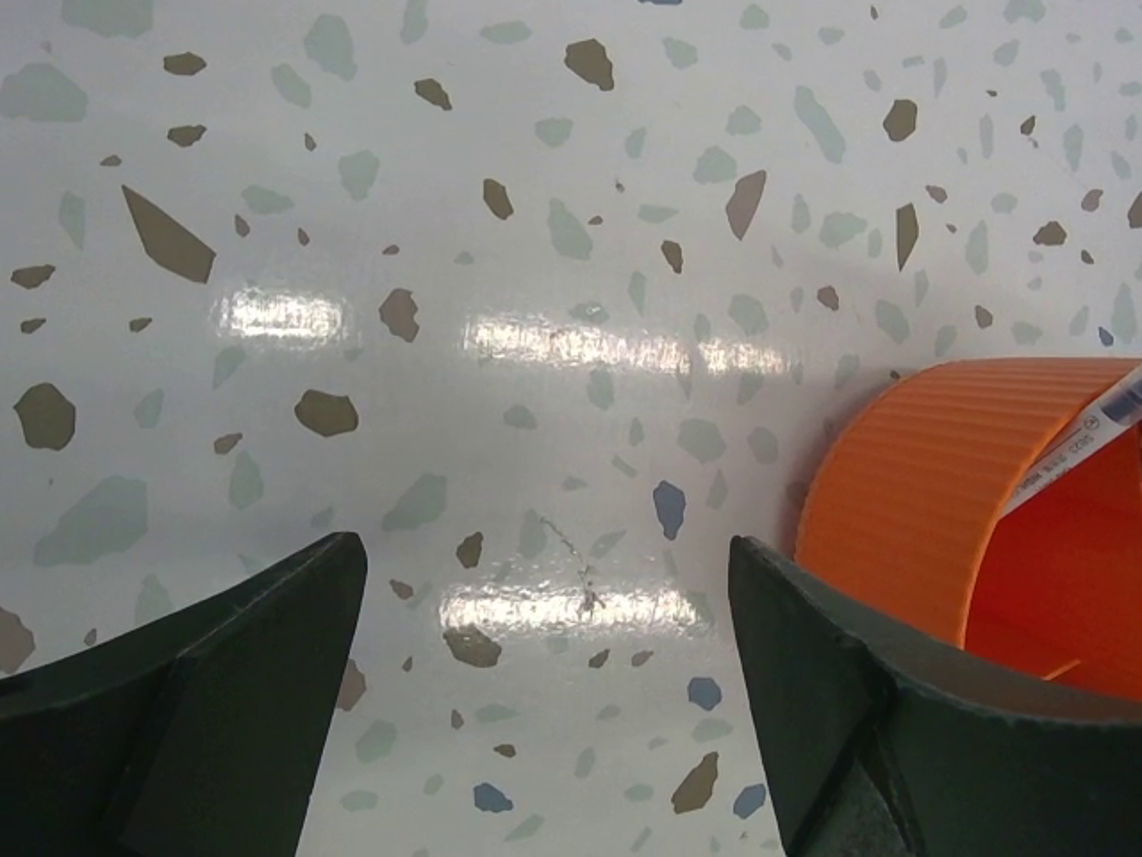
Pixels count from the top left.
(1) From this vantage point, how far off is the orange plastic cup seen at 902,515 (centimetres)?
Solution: 20.0 centimeters
